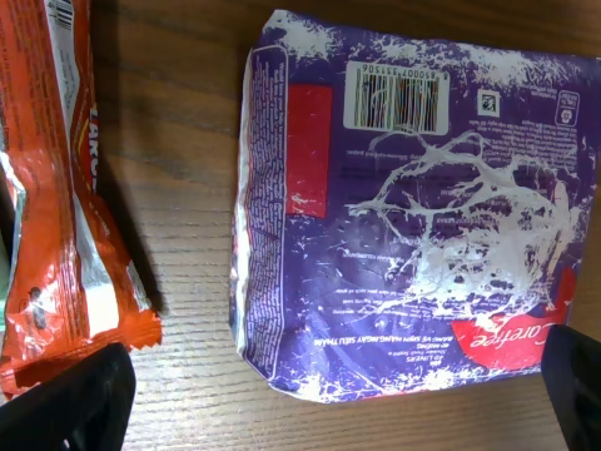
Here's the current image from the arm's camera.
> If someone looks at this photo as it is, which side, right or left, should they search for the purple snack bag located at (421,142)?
right
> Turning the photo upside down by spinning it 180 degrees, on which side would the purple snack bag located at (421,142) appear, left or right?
left
